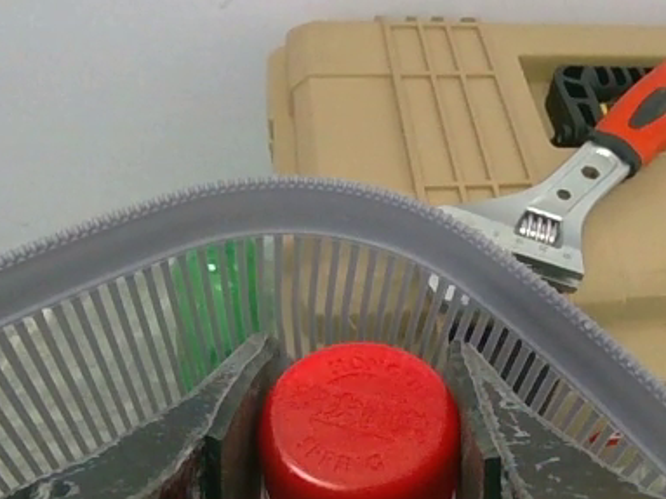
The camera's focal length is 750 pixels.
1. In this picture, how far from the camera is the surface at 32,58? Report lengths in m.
about 0.470 m
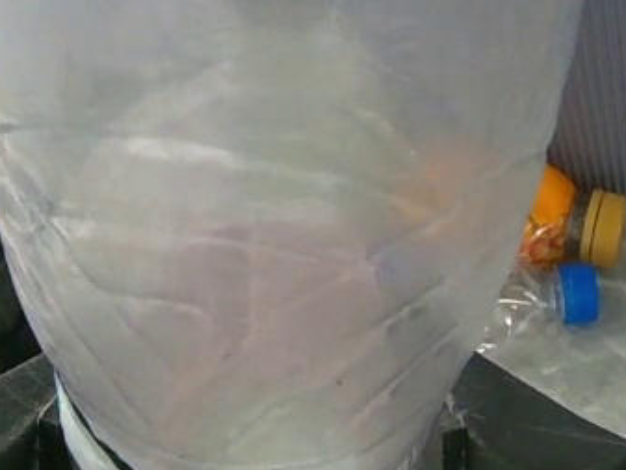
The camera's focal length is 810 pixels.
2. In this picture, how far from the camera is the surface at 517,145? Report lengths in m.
about 0.075 m
